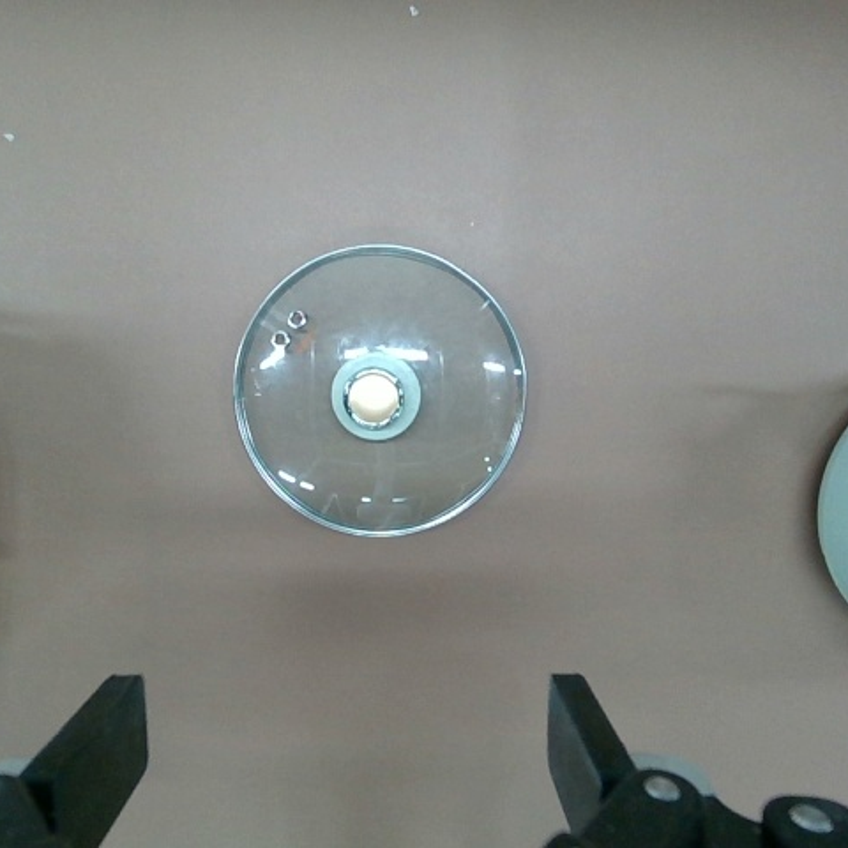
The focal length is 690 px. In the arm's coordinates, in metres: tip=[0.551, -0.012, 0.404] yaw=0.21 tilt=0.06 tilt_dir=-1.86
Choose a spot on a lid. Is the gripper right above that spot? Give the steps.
Lid: pixel (380, 370)
Spot straight below the gripper: (394, 436)
Error right in the picture ≈ -0.009 m
Error up in the picture ≈ 0.057 m
Picture right, in the arm's axes = (cos(yaw), sin(yaw)) = (cos(0.21), sin(0.21)) = (0.978, 0.208)
Picture up, in the arm's axes = (-sin(yaw), cos(yaw)) = (-0.208, 0.978)
Move = error right × picture right + error up × picture up = -0.009 × (0.978, 0.208) + 0.057 × (-0.208, 0.978) = (-0.021, 0.054) m
New position = tip + move = (0.551, -0.012) + (-0.021, 0.054) = (0.530, 0.042) m
Length of the move = √((-0.021)² + 0.054²) = 0.058 m
Lined up (within 0.02 m)? 0.058 ≥ 0.02, so no
